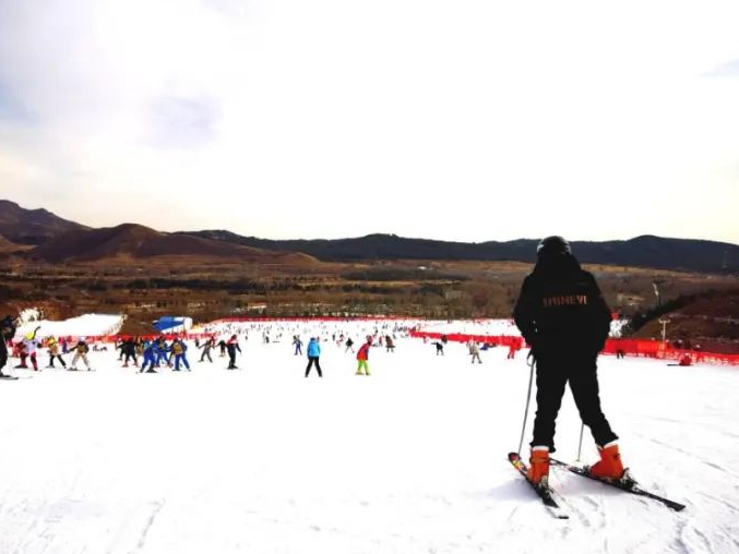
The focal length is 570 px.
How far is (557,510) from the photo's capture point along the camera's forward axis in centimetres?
413

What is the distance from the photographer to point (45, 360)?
2734 cm

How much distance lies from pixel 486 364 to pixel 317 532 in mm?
21895

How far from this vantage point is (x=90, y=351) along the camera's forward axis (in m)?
32.9

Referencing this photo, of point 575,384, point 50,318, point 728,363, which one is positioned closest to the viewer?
point 575,384

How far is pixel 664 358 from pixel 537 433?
2701 centimetres

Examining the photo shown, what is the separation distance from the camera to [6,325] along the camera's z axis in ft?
42.7

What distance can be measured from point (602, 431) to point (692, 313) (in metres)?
48.1

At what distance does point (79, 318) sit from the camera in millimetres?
62991

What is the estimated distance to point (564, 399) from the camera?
11.0m

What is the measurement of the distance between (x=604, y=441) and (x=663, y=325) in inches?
1695

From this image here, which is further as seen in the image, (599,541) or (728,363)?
(728,363)

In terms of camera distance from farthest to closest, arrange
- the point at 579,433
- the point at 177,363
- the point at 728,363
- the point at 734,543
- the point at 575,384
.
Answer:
the point at 728,363
the point at 177,363
the point at 579,433
the point at 575,384
the point at 734,543

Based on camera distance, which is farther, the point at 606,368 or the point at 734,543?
the point at 606,368

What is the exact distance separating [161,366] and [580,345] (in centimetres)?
2048

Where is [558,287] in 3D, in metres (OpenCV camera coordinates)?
(1.55, 0.09, 4.77)

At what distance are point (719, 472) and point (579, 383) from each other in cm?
194

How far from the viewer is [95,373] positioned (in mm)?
17592

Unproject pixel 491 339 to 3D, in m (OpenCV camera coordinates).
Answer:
(8.57, 4.43, 40.67)

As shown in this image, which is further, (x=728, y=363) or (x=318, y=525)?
(x=728, y=363)

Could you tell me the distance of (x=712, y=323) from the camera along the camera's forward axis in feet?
144

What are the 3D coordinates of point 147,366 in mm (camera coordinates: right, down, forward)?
(-8510, 3458, 21629)

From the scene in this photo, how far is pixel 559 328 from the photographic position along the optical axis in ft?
15.4
